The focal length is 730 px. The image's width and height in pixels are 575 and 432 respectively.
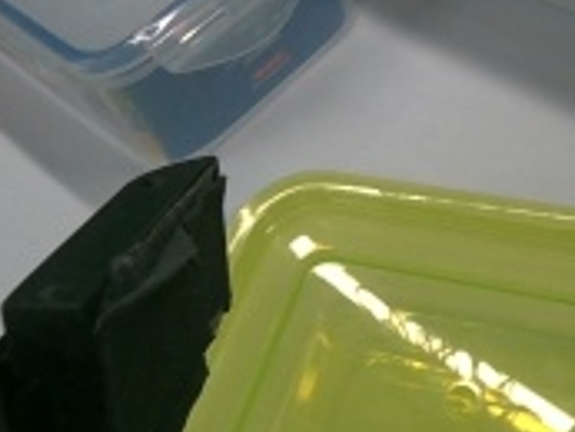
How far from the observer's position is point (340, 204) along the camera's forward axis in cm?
20.6

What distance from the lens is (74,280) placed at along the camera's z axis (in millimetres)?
74

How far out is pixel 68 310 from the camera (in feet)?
0.228

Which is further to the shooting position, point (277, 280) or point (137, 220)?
point (277, 280)

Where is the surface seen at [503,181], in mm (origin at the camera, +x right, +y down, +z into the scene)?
(78, -12, 254)

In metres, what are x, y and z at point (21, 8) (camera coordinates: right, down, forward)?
(-0.092, -0.074, 0.271)

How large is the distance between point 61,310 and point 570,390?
12.8 centimetres

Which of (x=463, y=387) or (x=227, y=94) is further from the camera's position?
(x=227, y=94)

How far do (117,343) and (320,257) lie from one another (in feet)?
0.428

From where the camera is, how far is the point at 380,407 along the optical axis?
0.568 ft

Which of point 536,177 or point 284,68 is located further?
point 284,68

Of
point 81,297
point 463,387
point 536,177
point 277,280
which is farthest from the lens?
point 536,177

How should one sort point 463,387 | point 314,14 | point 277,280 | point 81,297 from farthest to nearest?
point 314,14 → point 277,280 → point 463,387 → point 81,297

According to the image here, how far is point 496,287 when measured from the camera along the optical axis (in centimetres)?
17.9

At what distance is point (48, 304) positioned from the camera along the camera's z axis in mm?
70

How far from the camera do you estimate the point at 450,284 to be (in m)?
0.184

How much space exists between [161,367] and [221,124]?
22.0cm

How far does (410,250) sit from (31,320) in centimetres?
13.3

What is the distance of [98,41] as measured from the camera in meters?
0.250

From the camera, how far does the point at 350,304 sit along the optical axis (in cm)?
19.1

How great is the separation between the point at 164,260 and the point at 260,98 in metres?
0.226

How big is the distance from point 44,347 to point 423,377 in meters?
0.119

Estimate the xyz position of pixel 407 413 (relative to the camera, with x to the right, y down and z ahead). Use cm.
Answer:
(2.8, 4.6, 17.0)
